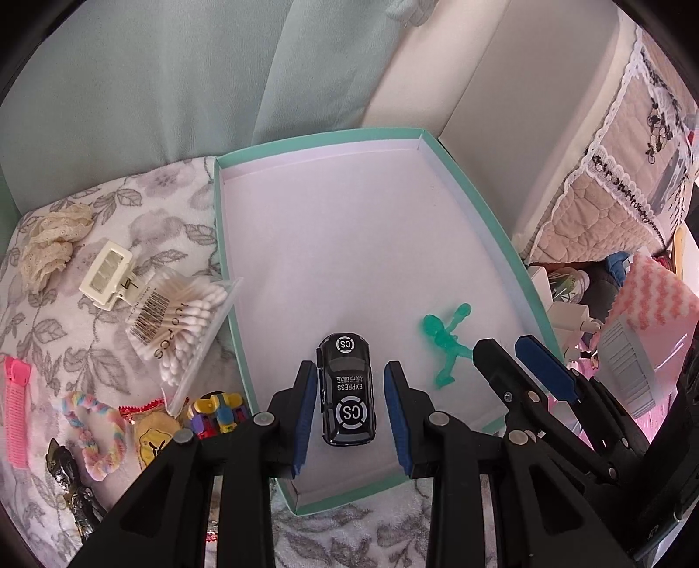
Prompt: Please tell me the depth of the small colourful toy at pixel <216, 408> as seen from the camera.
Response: About 12.7 cm from the camera.

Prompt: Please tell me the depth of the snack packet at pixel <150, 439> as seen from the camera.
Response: About 11.0 cm from the camera.

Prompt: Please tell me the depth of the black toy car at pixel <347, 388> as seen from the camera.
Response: About 14.7 cm from the camera.

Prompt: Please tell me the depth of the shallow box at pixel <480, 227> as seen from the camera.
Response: About 23.0 cm from the camera.

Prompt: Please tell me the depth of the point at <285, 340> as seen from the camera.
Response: About 18.0 cm from the camera.

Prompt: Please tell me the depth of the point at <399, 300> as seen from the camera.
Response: About 20.1 cm from the camera.

